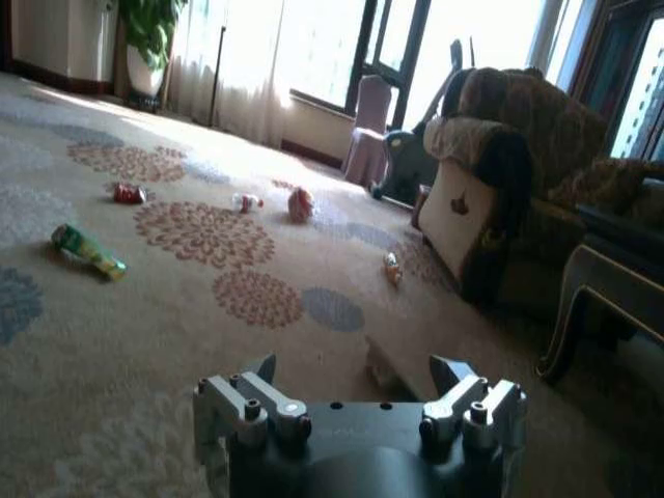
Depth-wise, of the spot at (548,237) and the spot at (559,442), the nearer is the spot at (559,442).
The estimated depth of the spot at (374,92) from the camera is 3.9 meters.
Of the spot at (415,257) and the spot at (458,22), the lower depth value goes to the spot at (415,257).
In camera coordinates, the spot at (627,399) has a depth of 1.4 meters.
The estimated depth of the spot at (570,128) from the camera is 2.1 meters.
